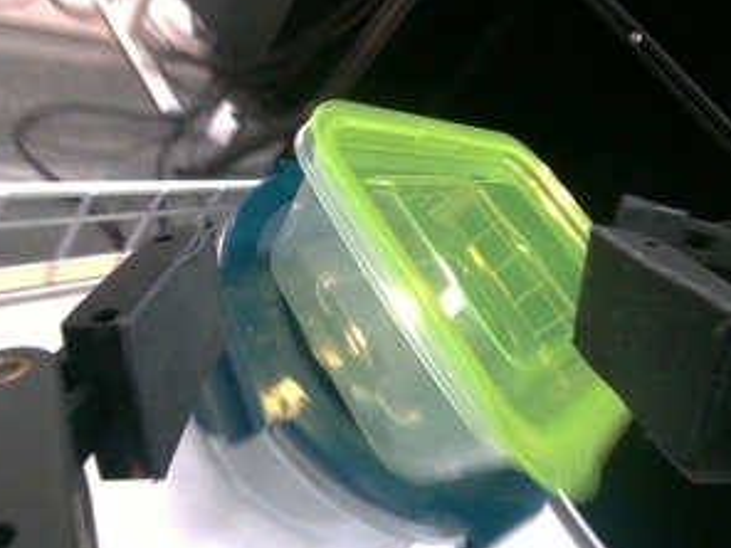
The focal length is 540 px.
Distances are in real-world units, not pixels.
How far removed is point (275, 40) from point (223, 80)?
0.385 metres

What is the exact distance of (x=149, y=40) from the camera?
1.953 metres

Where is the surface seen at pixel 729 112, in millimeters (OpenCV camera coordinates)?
(718, -319, 1047)

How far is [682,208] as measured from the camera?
109.8 cm

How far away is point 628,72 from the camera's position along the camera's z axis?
3.734 ft

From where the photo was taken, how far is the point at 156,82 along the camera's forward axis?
1863 mm

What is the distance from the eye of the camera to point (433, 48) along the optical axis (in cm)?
141.9

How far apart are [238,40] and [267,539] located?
2007 millimetres

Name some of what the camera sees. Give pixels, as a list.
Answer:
- green-lidded box (423, 282)
- teal container (255, 383)

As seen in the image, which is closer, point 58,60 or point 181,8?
point 58,60

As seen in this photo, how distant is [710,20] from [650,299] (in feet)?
4.076

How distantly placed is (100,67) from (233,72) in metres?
0.478

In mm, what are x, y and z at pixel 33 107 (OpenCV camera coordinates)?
(-923, -463, 1477)

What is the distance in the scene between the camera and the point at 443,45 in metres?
1.402

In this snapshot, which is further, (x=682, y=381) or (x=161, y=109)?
(x=161, y=109)

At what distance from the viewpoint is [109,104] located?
1.667 m

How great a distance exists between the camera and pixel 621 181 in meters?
1.166
